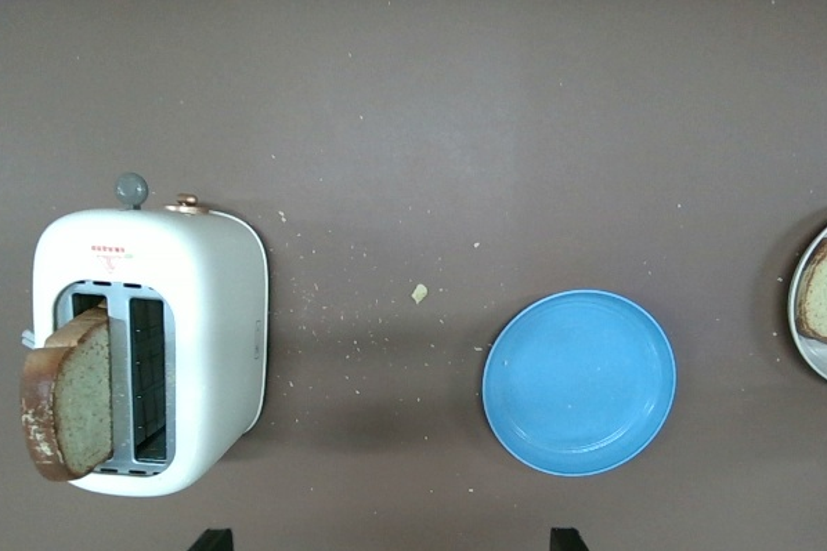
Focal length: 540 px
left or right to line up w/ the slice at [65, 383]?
Left.

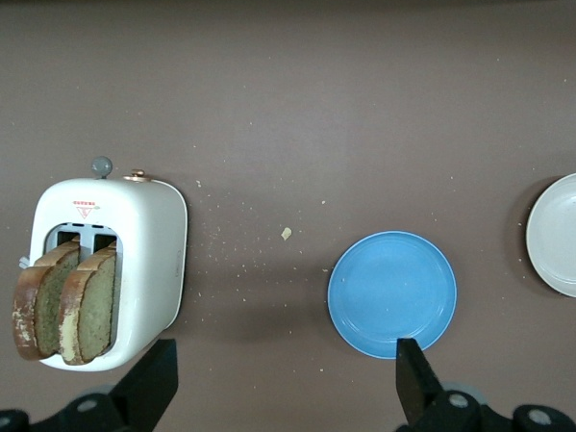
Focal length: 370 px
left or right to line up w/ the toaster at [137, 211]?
Left.

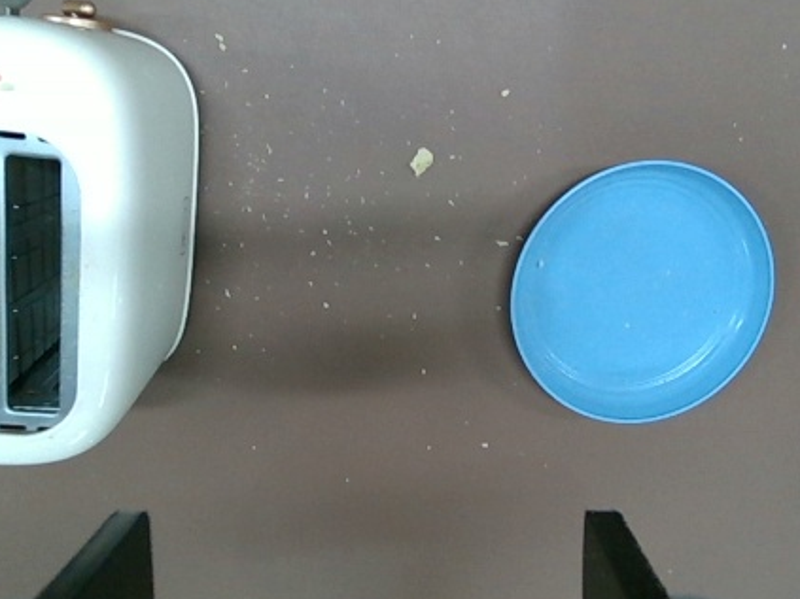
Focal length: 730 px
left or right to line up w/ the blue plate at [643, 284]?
Right.

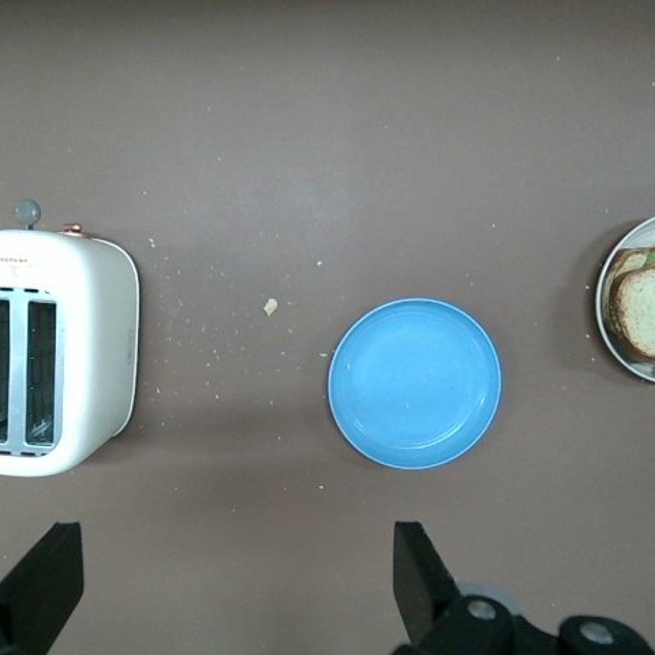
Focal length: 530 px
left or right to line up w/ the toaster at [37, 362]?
Left.

